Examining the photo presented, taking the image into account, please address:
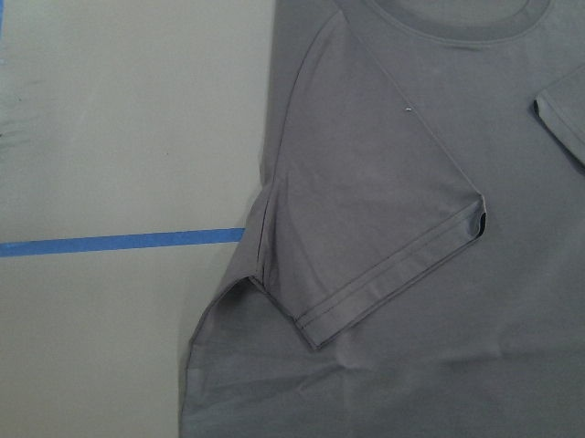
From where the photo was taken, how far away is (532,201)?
1.088ft

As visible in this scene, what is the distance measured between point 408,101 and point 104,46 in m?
0.248

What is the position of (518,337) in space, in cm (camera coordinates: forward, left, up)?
(30.3, -16.1, -8.3)

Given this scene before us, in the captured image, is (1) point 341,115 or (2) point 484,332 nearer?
(2) point 484,332

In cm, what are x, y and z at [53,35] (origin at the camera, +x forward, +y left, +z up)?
(34.0, 19.2, 15.0)

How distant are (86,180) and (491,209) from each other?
12.00 inches

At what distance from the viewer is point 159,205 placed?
310mm

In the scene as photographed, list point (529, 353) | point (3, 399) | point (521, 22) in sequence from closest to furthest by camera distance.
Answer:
point (3, 399) < point (529, 353) < point (521, 22)

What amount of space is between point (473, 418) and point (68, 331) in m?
0.279

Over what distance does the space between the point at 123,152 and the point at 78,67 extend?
0.083m

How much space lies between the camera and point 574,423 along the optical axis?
0.290 meters

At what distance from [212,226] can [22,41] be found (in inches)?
8.54

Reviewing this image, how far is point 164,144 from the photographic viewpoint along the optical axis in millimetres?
323

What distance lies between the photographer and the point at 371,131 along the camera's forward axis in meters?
0.336

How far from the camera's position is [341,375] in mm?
287

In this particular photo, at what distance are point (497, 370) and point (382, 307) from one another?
0.298 ft

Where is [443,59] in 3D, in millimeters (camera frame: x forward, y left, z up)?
(361, -128, 138)

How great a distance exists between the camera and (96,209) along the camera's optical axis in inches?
12.04

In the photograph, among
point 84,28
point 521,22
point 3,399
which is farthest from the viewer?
point 521,22

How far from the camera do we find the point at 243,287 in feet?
0.969

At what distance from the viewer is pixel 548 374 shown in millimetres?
298

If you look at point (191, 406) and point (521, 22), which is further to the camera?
point (521, 22)

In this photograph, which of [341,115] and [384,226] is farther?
[341,115]
